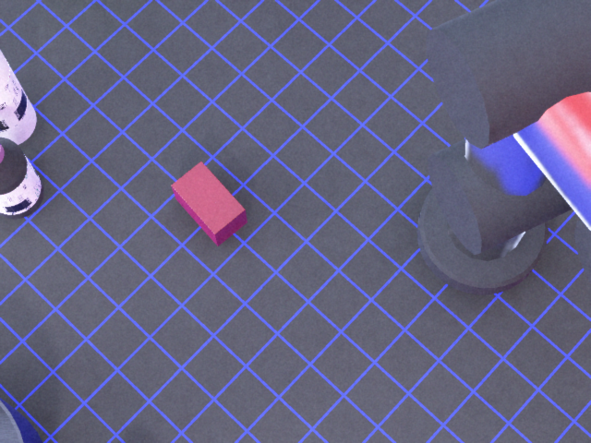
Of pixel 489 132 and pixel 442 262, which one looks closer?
pixel 489 132

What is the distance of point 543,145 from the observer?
2.789 ft

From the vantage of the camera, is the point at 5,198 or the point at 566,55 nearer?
the point at 566,55

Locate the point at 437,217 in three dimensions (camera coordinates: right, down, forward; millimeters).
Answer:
(143, -4, 1125)

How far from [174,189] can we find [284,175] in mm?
122

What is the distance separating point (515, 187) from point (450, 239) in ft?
0.612

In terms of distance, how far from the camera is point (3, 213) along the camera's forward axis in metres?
1.153

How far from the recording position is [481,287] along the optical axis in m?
1.106

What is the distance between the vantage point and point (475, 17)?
824mm

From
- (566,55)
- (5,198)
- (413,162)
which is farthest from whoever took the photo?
(413,162)

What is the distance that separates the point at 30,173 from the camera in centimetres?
111.3

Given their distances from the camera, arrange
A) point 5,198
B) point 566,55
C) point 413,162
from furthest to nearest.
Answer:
point 413,162
point 5,198
point 566,55

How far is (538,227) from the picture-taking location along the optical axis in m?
1.121

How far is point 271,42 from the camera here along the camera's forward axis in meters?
1.226

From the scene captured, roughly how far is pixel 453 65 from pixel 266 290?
0.391 m

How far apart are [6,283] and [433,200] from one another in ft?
1.456

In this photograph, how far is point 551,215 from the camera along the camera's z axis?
3.217 feet

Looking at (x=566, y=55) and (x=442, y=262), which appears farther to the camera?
(x=442, y=262)

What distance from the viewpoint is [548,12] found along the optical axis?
81.2cm

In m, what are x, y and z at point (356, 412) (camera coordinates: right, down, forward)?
(0.060, 0.188, 1.100)

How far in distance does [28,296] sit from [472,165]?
1.576 feet

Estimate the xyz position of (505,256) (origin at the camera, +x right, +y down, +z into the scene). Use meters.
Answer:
(0.209, 0.034, 1.112)

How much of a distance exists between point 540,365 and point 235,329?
1.007ft
